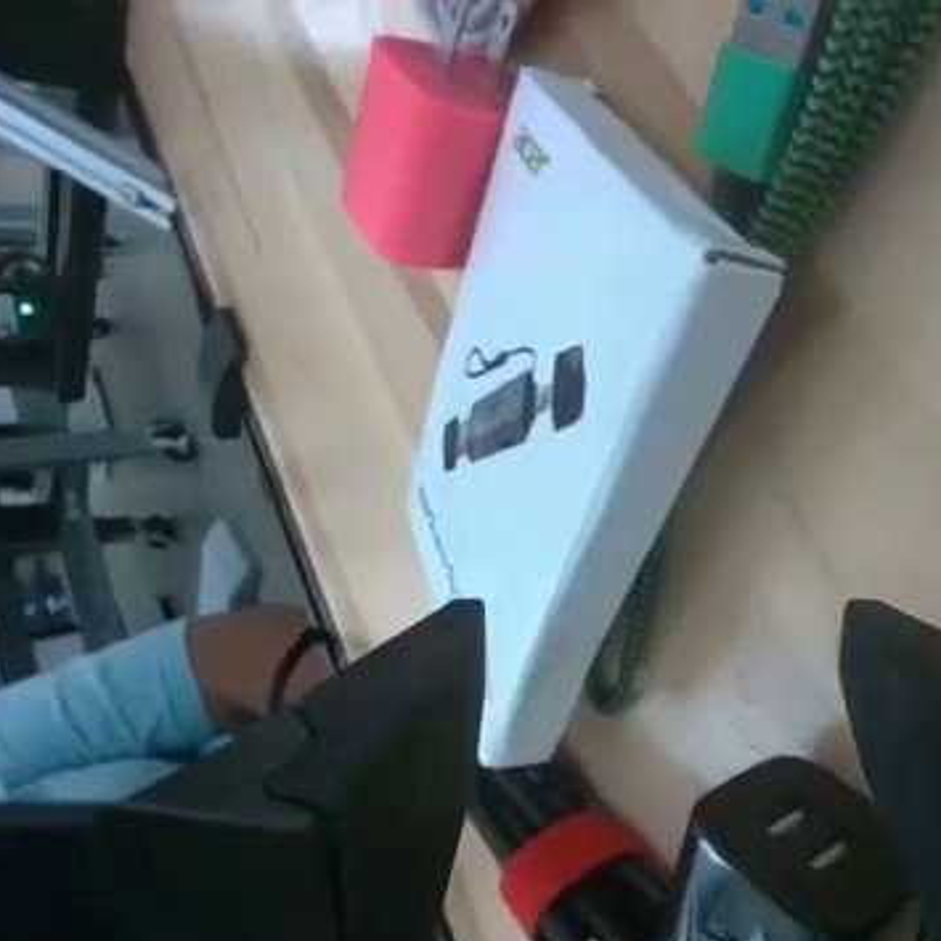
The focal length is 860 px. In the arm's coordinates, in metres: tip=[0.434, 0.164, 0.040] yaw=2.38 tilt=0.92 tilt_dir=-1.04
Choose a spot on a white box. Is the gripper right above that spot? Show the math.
White box: at (618, 292)
Spot straight below the gripper: (885, 571)
Error right in the picture ≈ -0.027 m
Error up in the picture ≈ 0.043 m
Picture right, in the arm's axes = (cos(yaw), sin(yaw)) = (cos(2.38), sin(2.38)) = (-0.724, 0.690)
Picture up, in the arm's axes = (-sin(yaw), cos(yaw)) = (-0.690, -0.724)
Move = error right × picture right + error up × picture up = -0.027 × (-0.724, 0.690) + 0.043 × (-0.690, -0.724) = (-0.010, -0.050) m
New position = tip + move = (0.434, 0.164) + (-0.010, -0.050) = (0.424, 0.114) m
Distance to move = √((-0.010)² + (-0.050)²) = 0.051 m
Lined up (within 0.02 m)? 0.051 ≥ 0.02, so no
